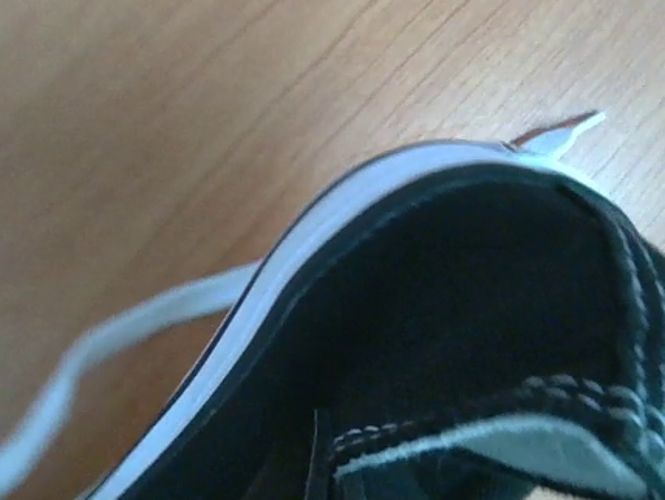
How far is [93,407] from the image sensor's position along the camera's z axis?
0.159 m

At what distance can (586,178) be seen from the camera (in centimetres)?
20.2

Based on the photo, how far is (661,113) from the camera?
0.210 metres

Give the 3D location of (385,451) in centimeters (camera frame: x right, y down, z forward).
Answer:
(0.7, 2.5, 7.6)

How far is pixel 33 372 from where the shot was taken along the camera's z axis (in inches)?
5.99

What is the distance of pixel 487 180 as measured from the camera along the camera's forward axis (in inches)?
3.42

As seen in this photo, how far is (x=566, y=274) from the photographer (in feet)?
0.240

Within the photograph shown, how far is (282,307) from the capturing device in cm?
8.3

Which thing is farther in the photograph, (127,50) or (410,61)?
(410,61)

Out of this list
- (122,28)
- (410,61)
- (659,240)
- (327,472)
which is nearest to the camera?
(327,472)

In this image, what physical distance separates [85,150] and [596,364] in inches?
5.06

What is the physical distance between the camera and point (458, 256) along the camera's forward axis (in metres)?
0.083

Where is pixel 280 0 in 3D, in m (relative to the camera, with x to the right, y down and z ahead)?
(-0.014, -0.066, 0.159)

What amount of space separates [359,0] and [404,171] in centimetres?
9.4

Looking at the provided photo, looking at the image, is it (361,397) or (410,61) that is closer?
(361,397)

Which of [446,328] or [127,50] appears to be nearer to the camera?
[446,328]

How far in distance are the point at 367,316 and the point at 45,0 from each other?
0.115 m

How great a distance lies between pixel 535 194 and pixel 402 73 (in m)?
0.099

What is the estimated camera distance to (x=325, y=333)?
8.3cm

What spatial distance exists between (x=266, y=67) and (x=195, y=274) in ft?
0.193

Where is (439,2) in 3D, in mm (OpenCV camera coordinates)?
(32, -73, 175)

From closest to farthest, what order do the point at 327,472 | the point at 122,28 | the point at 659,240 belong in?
1. the point at 327,472
2. the point at 122,28
3. the point at 659,240
